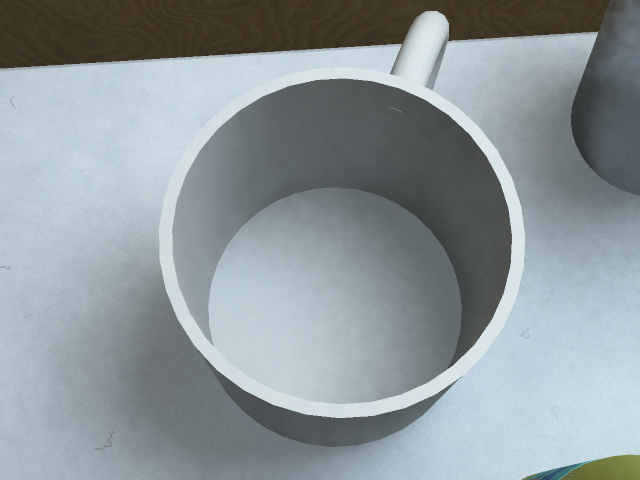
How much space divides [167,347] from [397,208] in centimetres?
8.4

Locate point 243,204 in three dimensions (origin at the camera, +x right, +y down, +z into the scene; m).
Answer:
(-0.023, -0.011, 0.282)

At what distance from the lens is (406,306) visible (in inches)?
11.46

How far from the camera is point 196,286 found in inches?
10.26

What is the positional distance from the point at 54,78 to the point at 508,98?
152 mm

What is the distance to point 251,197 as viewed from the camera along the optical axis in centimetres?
28.3

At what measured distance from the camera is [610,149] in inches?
11.27

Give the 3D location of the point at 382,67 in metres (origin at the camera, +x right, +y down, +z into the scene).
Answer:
(0.021, -0.058, 0.319)

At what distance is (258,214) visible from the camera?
29.9 centimetres

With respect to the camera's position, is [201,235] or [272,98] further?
[201,235]

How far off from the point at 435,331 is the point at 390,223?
3.7cm

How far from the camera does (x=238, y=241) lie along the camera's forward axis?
29.7 cm

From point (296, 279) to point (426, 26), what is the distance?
0.296 ft

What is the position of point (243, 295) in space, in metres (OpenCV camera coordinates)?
(-0.024, 0.017, 0.292)

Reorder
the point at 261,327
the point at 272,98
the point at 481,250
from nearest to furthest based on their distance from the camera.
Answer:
the point at 272,98 < the point at 481,250 < the point at 261,327

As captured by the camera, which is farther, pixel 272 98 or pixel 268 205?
pixel 268 205

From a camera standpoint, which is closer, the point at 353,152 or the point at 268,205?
the point at 353,152

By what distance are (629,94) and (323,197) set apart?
98 mm

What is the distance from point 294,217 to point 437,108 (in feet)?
0.279

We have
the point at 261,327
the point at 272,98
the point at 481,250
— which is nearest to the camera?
the point at 272,98

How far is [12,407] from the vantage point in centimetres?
28.6

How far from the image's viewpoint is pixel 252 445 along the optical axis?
283 millimetres

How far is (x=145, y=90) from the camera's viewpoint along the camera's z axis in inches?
12.44
